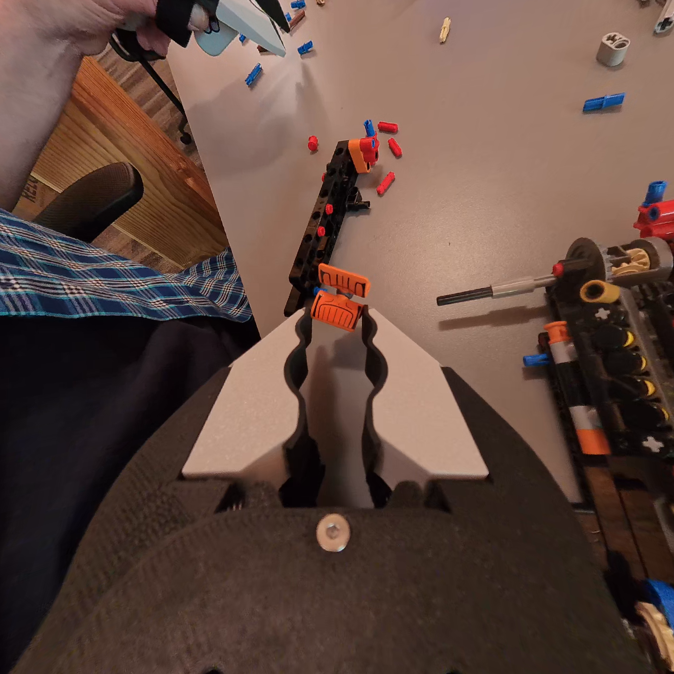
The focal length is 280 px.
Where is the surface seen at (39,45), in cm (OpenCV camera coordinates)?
(-25.0, -24.5, 23.8)

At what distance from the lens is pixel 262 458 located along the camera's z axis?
0.065 metres

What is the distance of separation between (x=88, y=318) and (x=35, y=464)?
8.2 centimetres

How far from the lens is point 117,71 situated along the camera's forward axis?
9.611 feet

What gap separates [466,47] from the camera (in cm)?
20.0

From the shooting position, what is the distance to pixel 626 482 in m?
0.098

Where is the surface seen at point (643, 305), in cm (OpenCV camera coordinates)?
(10.7, -1.1, 9.9)

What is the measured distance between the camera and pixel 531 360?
0.390 feet

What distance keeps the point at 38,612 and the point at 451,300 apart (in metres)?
0.203

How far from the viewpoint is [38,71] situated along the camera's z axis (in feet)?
0.813

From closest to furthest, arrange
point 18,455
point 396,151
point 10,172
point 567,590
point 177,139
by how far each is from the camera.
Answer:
point 567,590, point 18,455, point 396,151, point 10,172, point 177,139

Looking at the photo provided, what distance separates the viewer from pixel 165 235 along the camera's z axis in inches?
25.10

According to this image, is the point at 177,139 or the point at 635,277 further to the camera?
the point at 177,139

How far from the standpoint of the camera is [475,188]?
0.163 metres

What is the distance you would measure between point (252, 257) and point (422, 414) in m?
0.184

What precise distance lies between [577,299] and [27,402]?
0.244 meters

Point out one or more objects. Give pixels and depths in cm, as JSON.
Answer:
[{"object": "partial black build", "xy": [613, 364], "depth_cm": 9.1}, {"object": "long black beam", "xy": [324, 226], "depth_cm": 17.3}]

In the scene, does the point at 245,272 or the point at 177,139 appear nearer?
the point at 245,272
